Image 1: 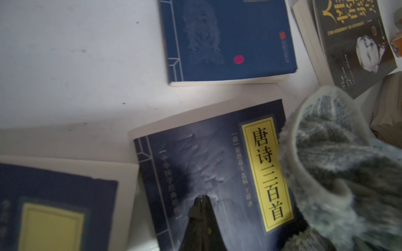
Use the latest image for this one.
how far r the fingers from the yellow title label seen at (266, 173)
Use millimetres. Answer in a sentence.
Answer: It measures 64 mm.
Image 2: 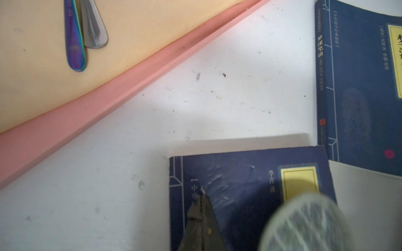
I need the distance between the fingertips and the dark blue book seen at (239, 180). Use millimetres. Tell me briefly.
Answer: 29 mm in a straight line.
